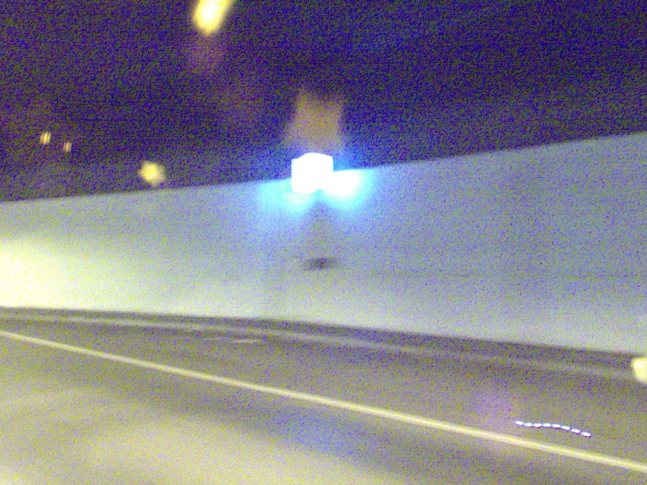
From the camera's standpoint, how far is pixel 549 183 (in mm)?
8283

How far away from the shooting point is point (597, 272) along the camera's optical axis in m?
7.83

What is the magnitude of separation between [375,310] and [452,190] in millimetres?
2445

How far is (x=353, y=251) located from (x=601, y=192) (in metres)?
4.30

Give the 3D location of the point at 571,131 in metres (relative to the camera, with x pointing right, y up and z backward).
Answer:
(3.41, 1.48, -8.08)

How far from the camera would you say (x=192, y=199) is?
13.1 meters

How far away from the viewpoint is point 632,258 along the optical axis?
755 cm

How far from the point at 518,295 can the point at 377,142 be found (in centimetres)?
355

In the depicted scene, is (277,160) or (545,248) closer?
(545,248)

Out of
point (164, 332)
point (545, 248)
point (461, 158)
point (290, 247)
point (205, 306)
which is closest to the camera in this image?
point (545, 248)

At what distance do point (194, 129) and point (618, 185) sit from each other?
28.6 ft

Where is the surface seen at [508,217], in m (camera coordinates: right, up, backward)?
(2.73, 0.36, -8.69)

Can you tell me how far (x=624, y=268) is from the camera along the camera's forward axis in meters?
7.61

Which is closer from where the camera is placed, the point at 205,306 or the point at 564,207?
the point at 564,207

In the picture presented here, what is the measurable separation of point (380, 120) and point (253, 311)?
462 centimetres

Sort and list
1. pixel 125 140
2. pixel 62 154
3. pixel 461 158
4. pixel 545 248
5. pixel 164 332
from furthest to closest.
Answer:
pixel 62 154, pixel 125 140, pixel 164 332, pixel 461 158, pixel 545 248

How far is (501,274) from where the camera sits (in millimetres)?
8729

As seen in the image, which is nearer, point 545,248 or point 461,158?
point 545,248

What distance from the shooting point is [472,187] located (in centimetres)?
908

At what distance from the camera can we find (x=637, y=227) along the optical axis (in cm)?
752

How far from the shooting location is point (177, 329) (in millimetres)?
10774

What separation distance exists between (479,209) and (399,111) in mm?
2282

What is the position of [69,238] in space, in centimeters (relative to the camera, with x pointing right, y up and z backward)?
(-635, 8, -1494)
